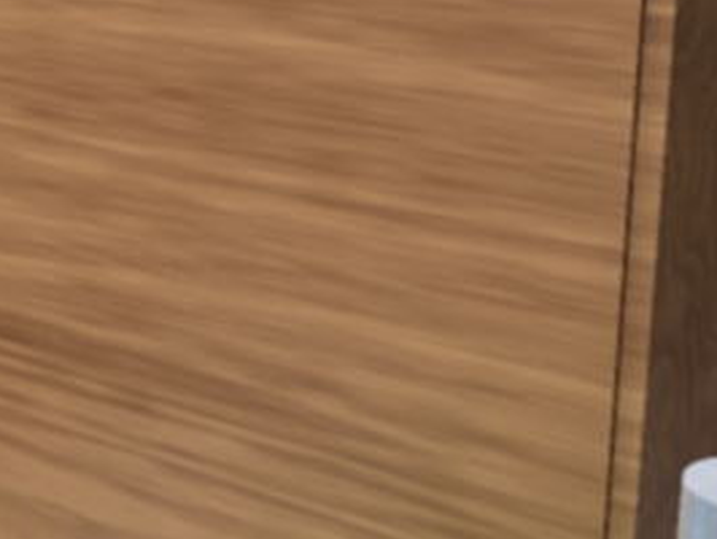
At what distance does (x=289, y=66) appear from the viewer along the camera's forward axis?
50.0 cm

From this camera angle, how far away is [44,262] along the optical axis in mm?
584

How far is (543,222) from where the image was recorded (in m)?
0.464

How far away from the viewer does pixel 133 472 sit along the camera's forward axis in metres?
0.586

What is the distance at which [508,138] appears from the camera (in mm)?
463

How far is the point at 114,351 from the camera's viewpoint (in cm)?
57.5

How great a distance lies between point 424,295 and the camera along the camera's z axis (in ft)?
1.618
